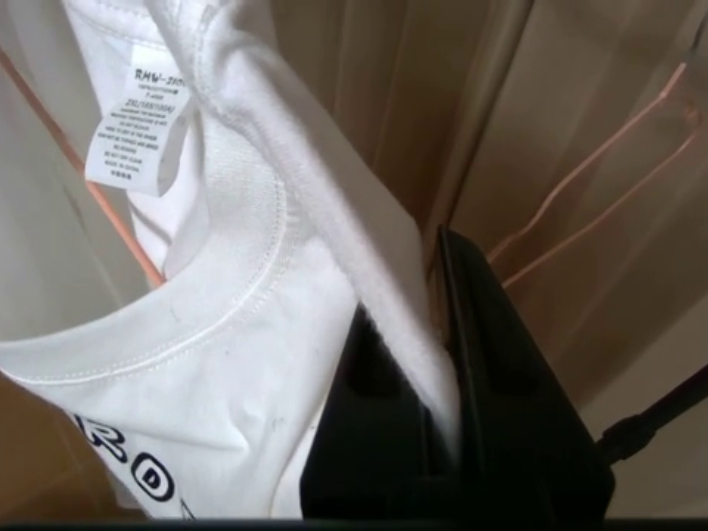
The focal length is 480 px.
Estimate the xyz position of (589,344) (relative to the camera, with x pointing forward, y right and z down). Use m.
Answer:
(0.846, 0.441, 0.148)

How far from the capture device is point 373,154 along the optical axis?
105.3 cm

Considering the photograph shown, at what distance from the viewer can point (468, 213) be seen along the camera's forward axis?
0.922 m

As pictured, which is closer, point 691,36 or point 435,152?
point 691,36

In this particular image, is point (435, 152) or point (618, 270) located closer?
point (618, 270)

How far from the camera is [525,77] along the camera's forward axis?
2.268 feet

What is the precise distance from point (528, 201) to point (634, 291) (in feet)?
0.746

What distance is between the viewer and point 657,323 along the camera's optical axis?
2.316ft

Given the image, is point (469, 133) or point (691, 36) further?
point (469, 133)

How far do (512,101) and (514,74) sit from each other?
42mm

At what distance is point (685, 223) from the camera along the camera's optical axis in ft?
1.992

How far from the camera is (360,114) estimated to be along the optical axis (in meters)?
1.033

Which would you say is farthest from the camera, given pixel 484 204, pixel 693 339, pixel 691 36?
pixel 484 204

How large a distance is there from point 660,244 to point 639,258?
0.042m

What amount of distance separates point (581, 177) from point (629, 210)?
0.280 ft

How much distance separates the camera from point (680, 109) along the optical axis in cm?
54.8

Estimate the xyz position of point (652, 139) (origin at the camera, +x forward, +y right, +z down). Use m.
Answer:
(0.592, 0.397, -0.168)

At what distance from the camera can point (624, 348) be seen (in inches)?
30.51

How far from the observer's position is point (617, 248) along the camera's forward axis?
711mm

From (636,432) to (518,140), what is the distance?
1.596ft

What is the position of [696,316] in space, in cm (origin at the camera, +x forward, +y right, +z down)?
(64.3, 50.0, 7.4)

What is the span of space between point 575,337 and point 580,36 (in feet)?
1.732

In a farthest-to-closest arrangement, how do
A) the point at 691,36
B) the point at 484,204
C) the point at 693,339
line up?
1. the point at 484,204
2. the point at 693,339
3. the point at 691,36
